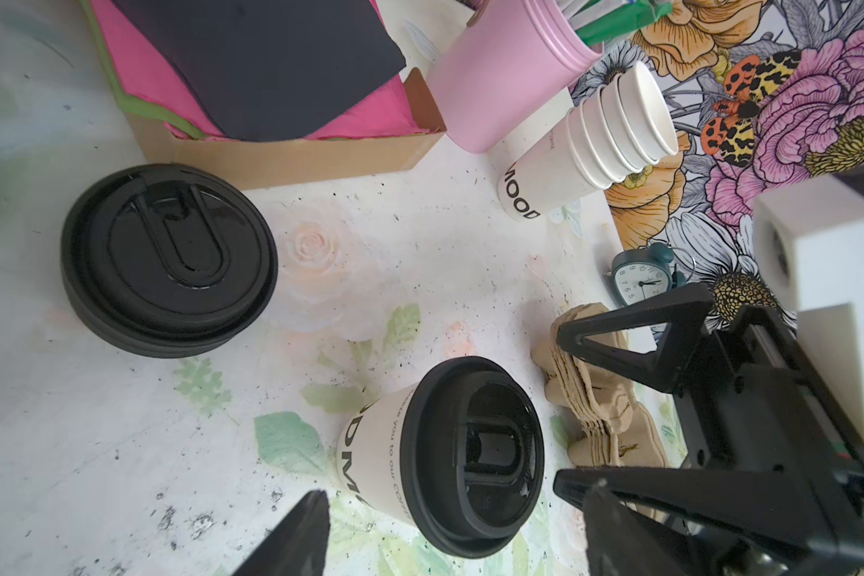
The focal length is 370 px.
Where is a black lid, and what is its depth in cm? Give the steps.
Pixel: (170, 255)
Endpoints: (169, 165), (169, 356)
Span in pixels = 356 - 165 = 191 px
True span ≈ 8.7 cm
Depth = focal length * true span / span in pixels = 370 * 8.7 / 191 = 16.9 cm
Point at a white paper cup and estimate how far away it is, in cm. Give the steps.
Pixel: (547, 180)
Endpoints: (500, 200), (577, 156)
Span in pixels = sqrt((577 - 500)^2 + (200 - 156)^2) = 89 px
True span ≈ 9.5 cm
Depth = focal length * true span / span in pixels = 370 * 9.5 / 89 = 39.5 cm
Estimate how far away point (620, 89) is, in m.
0.34
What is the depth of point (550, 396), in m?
0.39
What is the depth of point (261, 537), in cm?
20.4
